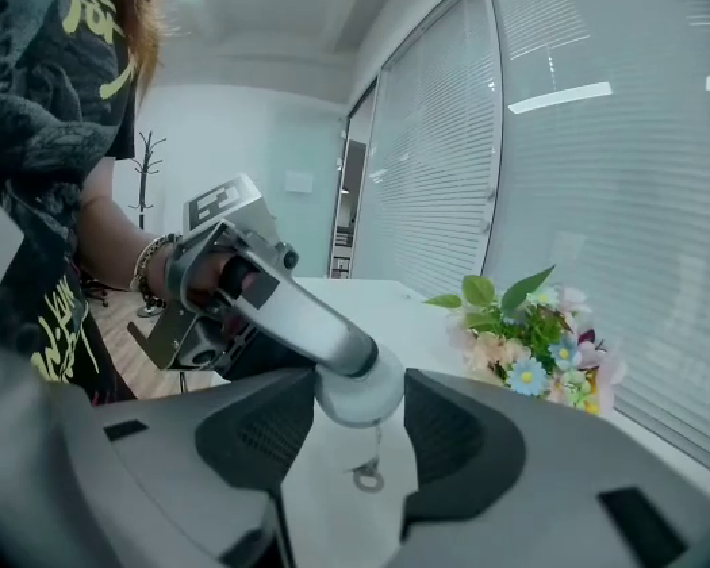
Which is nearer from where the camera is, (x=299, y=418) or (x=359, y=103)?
(x=299, y=418)

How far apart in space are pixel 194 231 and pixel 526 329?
30.6 centimetres

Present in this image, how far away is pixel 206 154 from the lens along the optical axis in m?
1.66

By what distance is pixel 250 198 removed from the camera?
13.2 centimetres

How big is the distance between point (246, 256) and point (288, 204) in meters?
2.26

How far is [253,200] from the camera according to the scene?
5.20 inches

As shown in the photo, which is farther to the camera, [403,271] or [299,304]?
[403,271]

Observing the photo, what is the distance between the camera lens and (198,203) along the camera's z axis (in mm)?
132

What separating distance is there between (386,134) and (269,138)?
4.845 ft

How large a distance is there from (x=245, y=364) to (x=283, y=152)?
2.42 m

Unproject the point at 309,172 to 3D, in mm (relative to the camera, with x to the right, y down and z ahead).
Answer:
(-524, -1245, 2071)

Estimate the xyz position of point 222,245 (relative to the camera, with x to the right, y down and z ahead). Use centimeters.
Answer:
(-9.1, -2.5, 12.4)

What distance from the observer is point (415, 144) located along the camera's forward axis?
0.82 metres

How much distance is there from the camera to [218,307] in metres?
0.13

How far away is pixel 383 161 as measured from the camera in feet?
3.69

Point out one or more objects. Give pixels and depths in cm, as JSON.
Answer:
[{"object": "tape measure", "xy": [363, 398], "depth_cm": 9.8}]

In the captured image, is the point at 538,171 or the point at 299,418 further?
the point at 538,171

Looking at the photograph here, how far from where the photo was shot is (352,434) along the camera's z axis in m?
0.20
